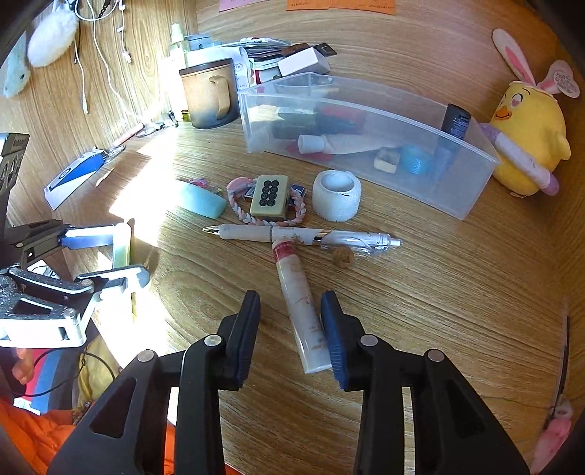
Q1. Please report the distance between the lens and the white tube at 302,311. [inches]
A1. 4.4 in

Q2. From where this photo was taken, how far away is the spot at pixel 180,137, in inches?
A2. 12.6 in

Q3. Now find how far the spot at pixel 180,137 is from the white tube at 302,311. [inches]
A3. 13.8 in

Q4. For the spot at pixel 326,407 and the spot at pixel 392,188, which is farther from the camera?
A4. The spot at pixel 392,188

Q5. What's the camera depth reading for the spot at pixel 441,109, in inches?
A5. 8.4 in

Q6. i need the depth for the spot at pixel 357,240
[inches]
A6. 5.9 in

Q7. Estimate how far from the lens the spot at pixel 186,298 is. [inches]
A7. 5.3 in

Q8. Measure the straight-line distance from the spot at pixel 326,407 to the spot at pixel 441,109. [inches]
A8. 13.6 in

